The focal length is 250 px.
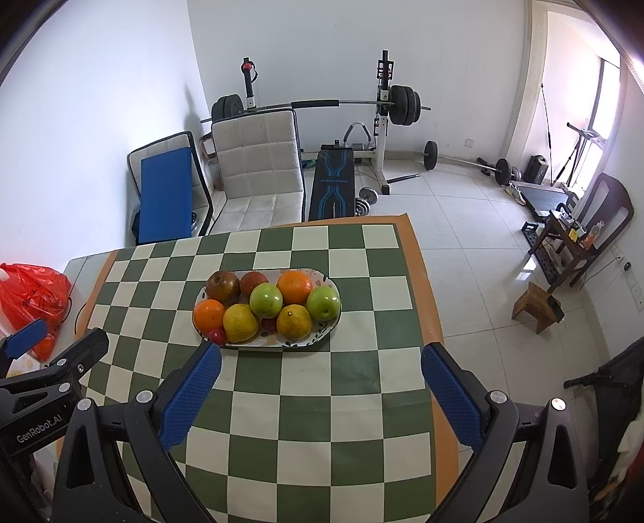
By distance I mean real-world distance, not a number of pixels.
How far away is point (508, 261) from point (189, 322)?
6.009ft

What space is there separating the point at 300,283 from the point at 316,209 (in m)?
1.178

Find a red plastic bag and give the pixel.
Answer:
(34, 298)

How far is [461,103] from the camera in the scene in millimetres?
1587

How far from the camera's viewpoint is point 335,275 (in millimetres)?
485

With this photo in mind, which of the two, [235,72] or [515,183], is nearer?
[235,72]

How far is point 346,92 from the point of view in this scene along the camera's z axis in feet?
5.273

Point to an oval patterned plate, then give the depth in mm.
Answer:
(322, 278), 451 mm

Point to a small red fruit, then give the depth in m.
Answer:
(216, 335), 0.365 m

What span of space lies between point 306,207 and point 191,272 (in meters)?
1.157

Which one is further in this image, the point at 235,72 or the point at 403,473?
the point at 235,72

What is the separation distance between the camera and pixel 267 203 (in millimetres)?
1115

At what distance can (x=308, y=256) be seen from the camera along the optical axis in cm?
51.6

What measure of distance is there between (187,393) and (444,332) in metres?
1.264

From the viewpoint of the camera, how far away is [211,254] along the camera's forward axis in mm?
538

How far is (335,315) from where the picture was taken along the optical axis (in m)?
0.387

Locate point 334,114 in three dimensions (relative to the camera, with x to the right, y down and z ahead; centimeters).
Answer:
(12.5, -133.4, 178.0)

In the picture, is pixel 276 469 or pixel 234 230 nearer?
pixel 276 469

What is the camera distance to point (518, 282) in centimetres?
125.7

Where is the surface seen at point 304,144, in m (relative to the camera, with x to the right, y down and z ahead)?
(-0.133, -1.154, 2.010)
